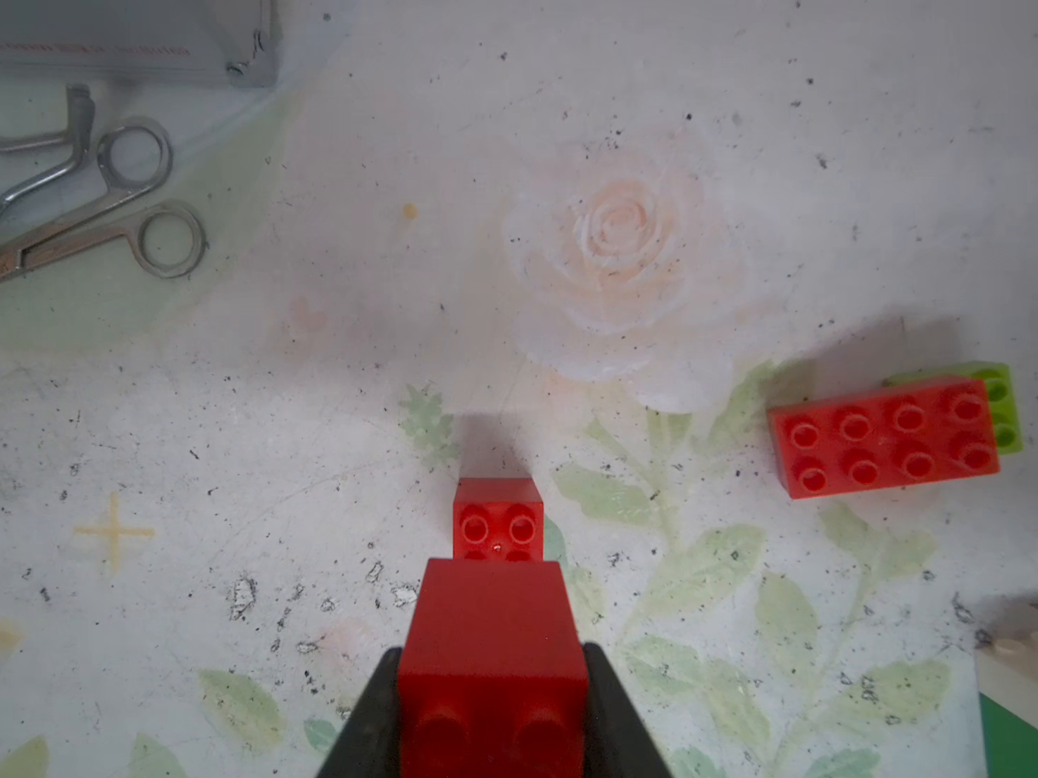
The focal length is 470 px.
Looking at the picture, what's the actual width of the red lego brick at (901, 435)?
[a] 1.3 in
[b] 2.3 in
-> [a]
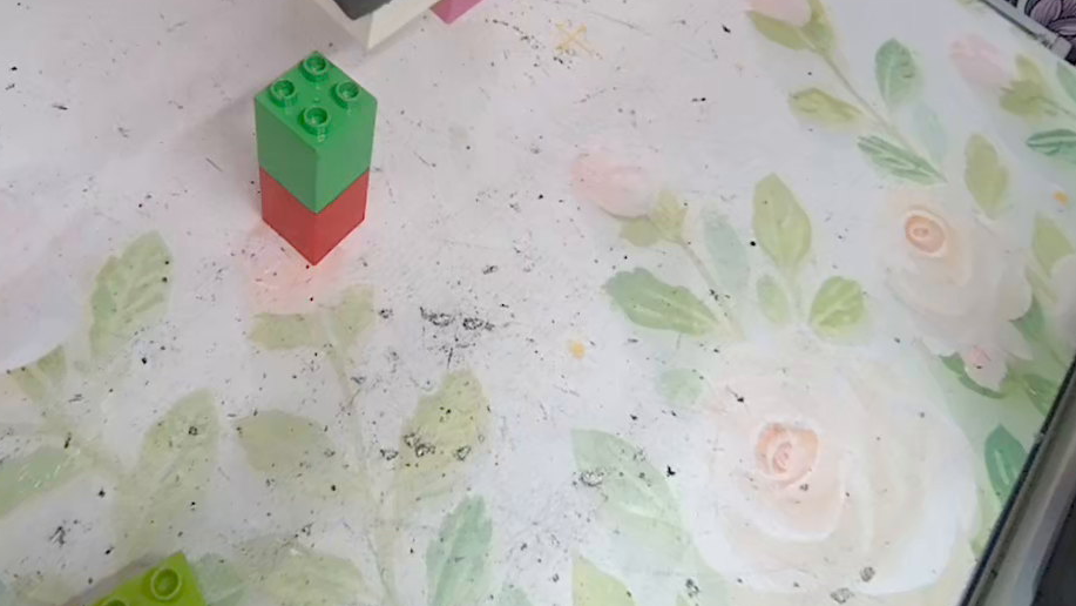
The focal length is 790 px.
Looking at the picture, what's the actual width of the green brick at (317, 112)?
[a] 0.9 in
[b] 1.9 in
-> [b]
